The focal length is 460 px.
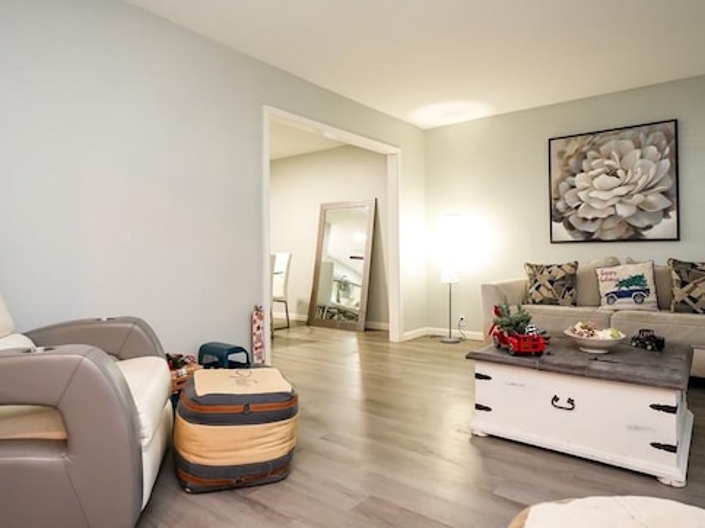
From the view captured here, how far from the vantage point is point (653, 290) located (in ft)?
12.7

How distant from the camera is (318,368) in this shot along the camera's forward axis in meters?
3.89

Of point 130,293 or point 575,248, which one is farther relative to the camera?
point 575,248

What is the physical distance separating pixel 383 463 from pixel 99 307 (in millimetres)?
1750

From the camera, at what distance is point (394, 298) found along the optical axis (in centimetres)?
520

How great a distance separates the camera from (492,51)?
346cm

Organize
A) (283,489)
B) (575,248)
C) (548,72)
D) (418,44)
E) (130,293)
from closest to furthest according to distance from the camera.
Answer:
(283,489) → (130,293) → (418,44) → (548,72) → (575,248)

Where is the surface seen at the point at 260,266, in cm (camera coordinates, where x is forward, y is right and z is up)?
(348, -72, -2)

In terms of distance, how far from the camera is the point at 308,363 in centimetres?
404

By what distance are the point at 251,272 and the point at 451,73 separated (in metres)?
2.36

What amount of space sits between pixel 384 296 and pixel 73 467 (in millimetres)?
4655

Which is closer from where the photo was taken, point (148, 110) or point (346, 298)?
point (148, 110)

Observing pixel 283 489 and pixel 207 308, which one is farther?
pixel 207 308

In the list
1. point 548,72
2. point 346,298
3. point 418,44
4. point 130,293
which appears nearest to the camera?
point 130,293

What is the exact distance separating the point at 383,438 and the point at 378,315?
3511 millimetres

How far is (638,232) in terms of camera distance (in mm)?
4300

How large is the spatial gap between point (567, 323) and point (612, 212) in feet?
4.15

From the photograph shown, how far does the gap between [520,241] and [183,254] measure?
3553 mm

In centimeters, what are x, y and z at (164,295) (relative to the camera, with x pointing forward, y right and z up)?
(284, -120, -20)

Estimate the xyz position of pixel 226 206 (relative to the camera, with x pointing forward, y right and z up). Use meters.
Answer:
(3.23, -0.91, 0.42)

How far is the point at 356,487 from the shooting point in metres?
1.89

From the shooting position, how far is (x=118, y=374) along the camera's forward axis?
1.47 metres

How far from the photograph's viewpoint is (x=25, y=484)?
1.31m
